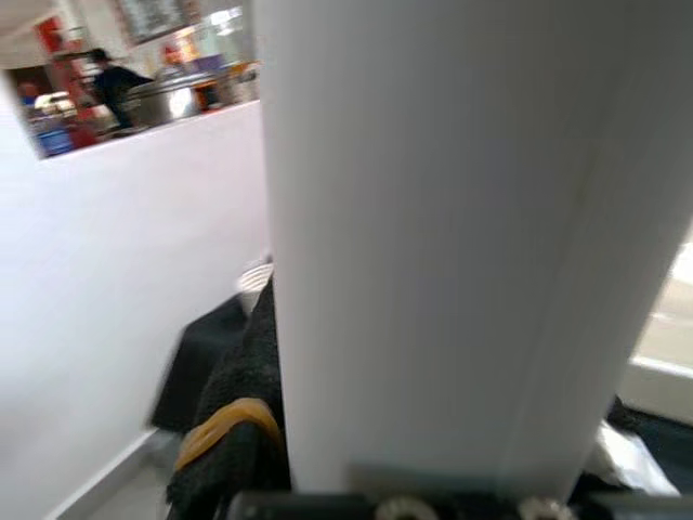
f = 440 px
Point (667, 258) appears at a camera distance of 0.052 meters.
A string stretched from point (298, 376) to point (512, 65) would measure 0.048 meters.
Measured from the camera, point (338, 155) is 0.046 meters away.
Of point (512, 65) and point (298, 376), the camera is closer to point (512, 65).
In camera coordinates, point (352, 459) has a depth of 0.065 meters.
